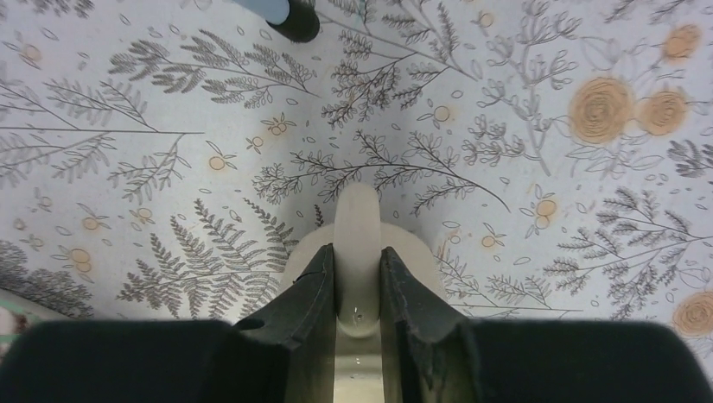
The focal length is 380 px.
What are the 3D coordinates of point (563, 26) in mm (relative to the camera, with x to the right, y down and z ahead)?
(115, -98, 207)

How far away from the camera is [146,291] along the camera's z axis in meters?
0.242

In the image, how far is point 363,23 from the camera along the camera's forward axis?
7.95 inches

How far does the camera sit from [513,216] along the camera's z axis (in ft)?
0.786

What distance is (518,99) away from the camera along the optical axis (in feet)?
0.714

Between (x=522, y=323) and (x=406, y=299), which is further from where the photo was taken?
(x=406, y=299)

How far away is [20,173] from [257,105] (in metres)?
0.143

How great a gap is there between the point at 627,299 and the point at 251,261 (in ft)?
0.873

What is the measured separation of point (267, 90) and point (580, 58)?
179 mm

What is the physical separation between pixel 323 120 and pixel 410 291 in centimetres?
14.4

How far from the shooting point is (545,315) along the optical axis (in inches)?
10.38

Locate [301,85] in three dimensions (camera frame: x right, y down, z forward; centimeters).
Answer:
(-3.1, -6.5, 21.0)

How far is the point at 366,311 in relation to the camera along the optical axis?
0.127 m

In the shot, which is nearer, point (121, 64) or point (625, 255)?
point (121, 64)

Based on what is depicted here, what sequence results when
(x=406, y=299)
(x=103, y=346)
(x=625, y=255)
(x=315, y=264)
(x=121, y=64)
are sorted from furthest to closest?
(x=625, y=255) → (x=121, y=64) → (x=315, y=264) → (x=406, y=299) → (x=103, y=346)

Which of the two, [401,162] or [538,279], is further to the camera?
[538,279]

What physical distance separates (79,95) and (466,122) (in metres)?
0.217

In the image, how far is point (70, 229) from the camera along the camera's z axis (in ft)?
0.747

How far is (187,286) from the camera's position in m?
0.243

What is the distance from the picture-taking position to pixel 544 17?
0.205 m

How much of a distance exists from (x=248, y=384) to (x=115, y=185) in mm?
226

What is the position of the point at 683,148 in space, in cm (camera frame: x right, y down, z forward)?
(20.6, -3.3, 23.1)

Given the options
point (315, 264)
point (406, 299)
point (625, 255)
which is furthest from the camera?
point (625, 255)
